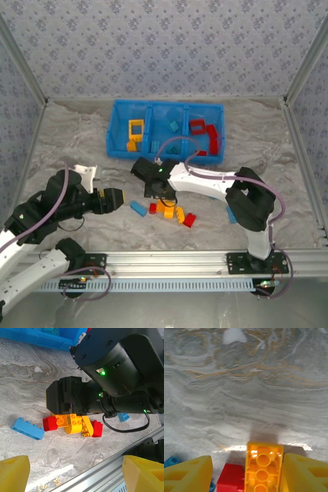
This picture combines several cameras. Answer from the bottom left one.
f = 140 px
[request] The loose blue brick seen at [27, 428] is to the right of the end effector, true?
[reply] no
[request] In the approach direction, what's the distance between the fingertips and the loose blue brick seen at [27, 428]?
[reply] ~16.4 centimeters
